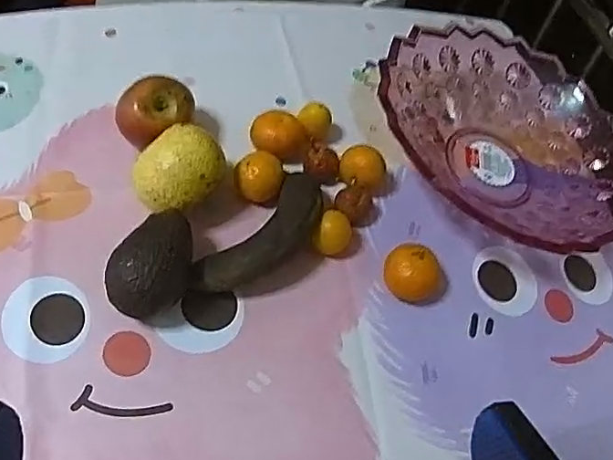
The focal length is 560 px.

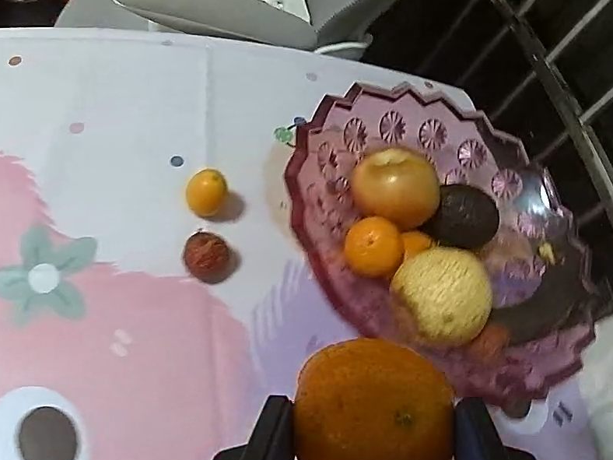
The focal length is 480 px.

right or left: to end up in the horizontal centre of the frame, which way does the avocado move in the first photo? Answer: right
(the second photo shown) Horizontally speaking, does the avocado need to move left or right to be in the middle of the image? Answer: left
